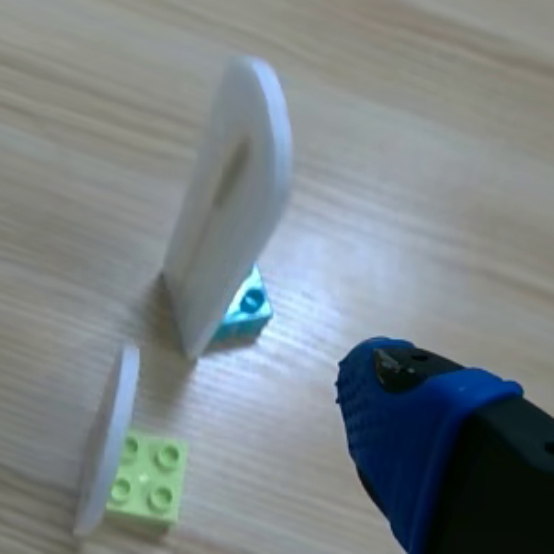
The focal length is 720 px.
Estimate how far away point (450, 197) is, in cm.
38.0
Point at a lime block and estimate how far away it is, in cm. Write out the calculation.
Location: (149, 476)
Endpoints: (137, 524), (161, 438)
Apparent size = √((161 - 137)² + (524 - 438)²) = 89 px
True size ≈ 3.7 cm
Distance = focal length · true size / apparent size = 720 · 3.7 / 89 = 29.9 cm
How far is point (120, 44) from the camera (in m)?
0.386
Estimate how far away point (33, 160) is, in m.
0.353
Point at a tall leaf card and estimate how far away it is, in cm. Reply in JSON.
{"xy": [228, 211], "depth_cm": 25.2}
